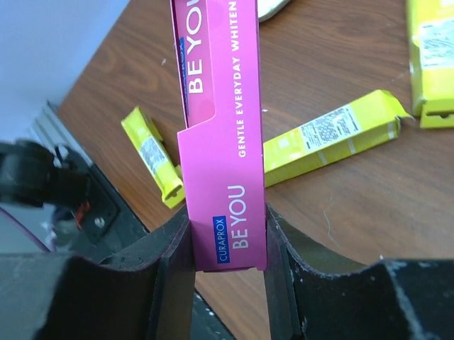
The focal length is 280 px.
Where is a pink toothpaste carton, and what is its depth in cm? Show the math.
Location: (216, 31)
Edge pixels: (177, 136), (261, 133)
Apparent span = sqrt((261 - 177)^2 + (136 - 133)^2) = 84 px
Physical span ≈ 3.2 cm
Distance = focal length * physical span / apparent span = 280 * 3.2 / 84 = 10.7 cm
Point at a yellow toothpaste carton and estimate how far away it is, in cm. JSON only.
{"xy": [142, 132], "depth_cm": 40.1}
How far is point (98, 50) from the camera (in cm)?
60.3
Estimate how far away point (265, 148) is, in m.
0.305
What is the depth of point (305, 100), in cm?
33.6
